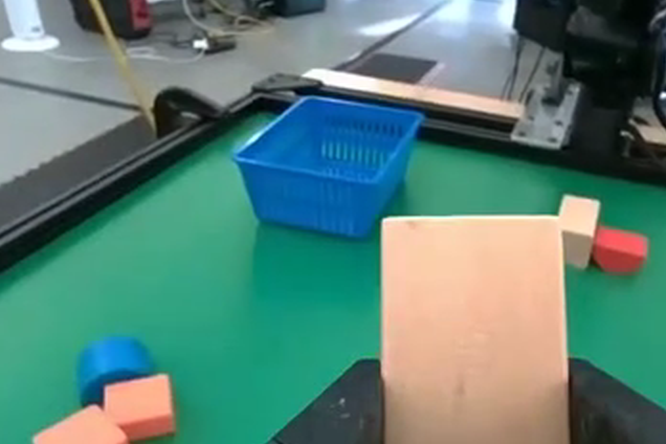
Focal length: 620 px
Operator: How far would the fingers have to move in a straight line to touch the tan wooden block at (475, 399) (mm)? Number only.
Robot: 12
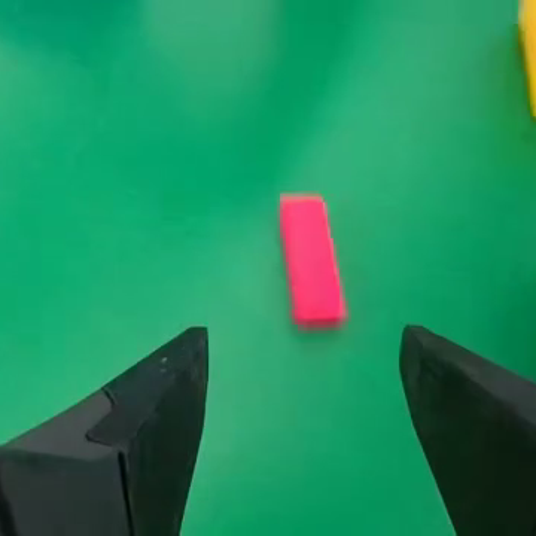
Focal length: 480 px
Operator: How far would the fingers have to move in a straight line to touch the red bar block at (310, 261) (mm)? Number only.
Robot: 155
